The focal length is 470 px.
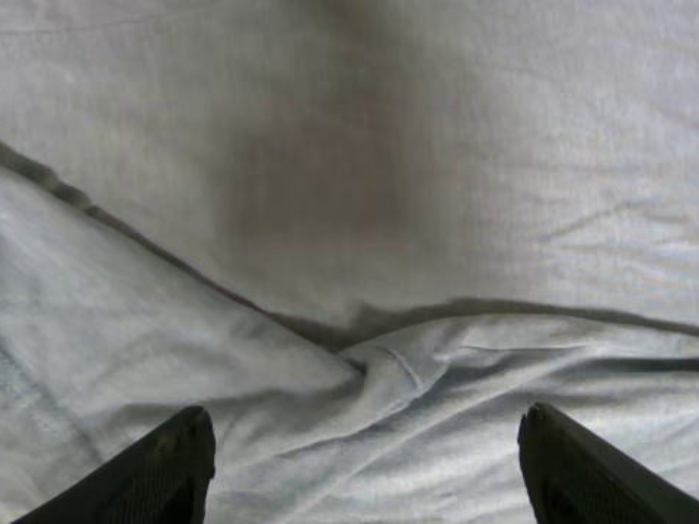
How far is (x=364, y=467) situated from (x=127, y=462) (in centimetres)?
11.6

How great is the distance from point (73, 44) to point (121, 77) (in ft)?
0.066

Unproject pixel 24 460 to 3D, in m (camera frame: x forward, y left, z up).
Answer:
(0.161, 0.109, -0.067)

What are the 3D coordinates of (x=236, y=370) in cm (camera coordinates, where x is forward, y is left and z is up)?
(16.7, 3.9, -3.8)

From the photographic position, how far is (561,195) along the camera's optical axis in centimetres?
17.8

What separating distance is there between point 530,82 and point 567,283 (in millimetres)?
79

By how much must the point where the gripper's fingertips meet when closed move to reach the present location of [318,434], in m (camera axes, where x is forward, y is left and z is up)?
(0.073, 0.014, -0.028)

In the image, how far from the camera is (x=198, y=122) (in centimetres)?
17.0

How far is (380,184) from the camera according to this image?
174 millimetres

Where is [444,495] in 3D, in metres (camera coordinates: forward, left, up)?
(0.171, -0.035, -0.085)

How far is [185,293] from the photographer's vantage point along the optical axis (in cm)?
16.7

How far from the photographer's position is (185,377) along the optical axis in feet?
0.545

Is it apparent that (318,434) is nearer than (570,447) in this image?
No

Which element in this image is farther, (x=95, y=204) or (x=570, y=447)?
(x=95, y=204)

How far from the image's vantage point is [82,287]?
16.5 centimetres

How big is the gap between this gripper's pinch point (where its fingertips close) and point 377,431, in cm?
8.0

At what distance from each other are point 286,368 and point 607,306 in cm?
12.4

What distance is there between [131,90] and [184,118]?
2.0cm

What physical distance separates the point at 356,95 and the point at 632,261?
0.124 m

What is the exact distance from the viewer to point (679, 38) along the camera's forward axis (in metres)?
0.185

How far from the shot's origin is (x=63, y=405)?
16.3 cm

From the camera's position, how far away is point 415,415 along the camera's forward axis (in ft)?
0.562

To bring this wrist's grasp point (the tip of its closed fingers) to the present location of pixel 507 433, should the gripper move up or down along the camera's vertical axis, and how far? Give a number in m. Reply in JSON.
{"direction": "down", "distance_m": 0.030}

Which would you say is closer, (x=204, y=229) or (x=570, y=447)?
(x=570, y=447)

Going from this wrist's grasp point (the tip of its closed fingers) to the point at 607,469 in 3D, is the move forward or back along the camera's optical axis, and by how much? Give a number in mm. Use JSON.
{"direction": "back", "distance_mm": 28}
